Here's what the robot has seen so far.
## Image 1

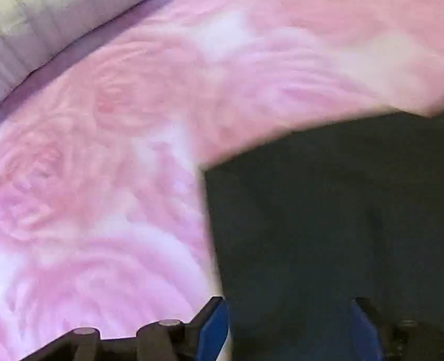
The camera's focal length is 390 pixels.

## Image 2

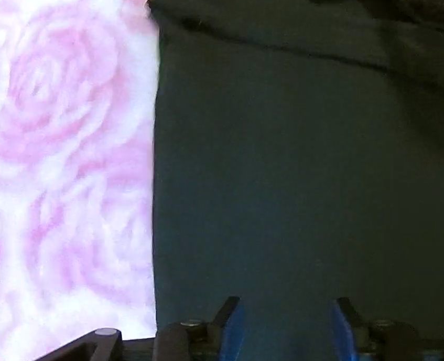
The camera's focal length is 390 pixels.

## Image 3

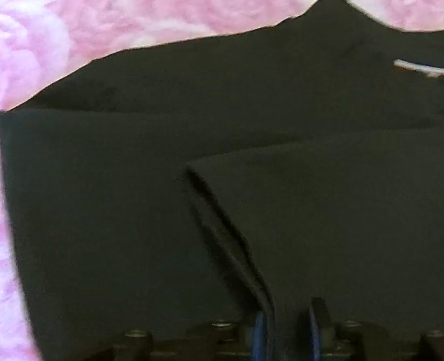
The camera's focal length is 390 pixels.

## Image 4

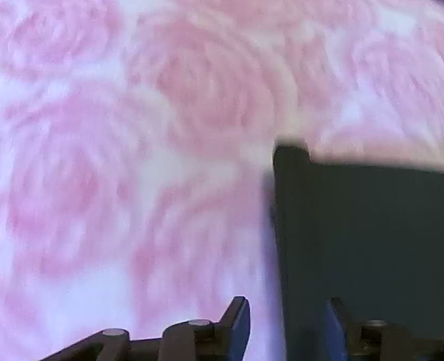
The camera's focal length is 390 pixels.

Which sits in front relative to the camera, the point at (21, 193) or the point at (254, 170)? The point at (21, 193).
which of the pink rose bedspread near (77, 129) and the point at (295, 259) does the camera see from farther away The pink rose bedspread near (77, 129).
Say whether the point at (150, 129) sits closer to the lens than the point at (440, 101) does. Yes.
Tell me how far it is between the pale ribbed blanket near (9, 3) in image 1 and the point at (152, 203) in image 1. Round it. 9 inches.
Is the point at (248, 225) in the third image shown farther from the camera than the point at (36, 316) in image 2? No.
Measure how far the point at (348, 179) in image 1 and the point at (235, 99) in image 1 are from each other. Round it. 4 inches.
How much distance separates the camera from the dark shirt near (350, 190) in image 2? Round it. 10 inches.
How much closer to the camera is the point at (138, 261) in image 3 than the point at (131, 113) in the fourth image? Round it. 4 inches.
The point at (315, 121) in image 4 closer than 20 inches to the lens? Yes.
